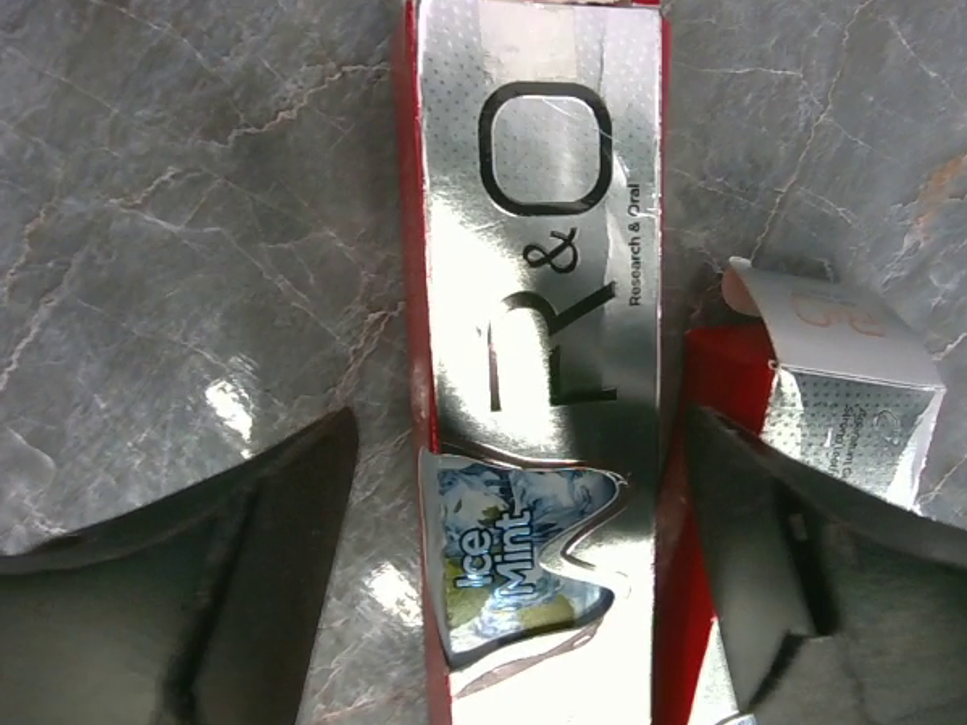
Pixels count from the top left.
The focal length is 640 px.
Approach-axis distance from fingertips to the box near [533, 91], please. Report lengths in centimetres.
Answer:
2.6 cm.
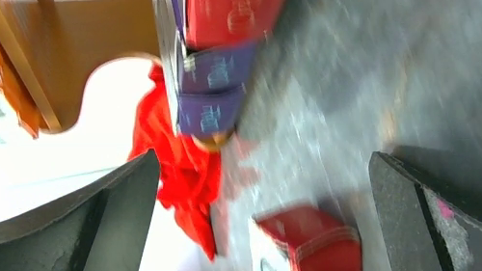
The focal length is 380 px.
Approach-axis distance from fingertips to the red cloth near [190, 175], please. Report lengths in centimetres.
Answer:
19.7 cm.
